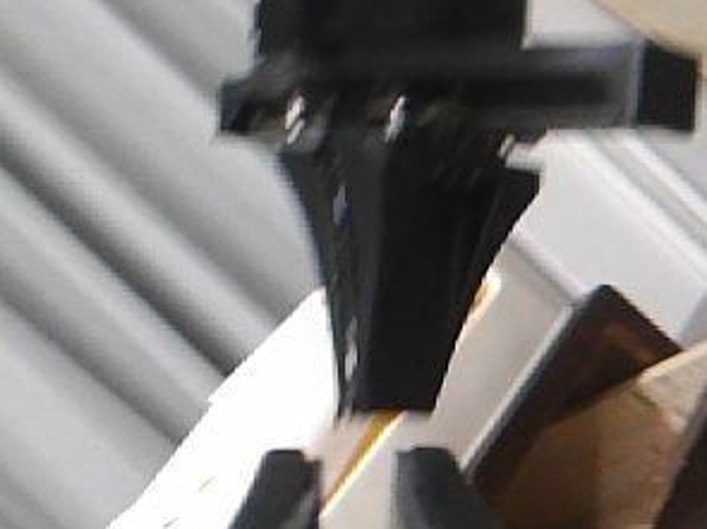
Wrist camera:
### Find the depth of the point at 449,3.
Maybe 0.262 m.

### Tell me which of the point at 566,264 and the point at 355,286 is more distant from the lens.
The point at 566,264 is the more distant one.

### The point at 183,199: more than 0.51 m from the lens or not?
Yes.

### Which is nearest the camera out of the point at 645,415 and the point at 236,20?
I'd say the point at 645,415.

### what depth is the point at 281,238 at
The camera is 1.041 m from the point at 281,238.

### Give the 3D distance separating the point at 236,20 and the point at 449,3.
About 0.868 m.

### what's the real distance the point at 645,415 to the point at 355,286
I get 0.192 m.

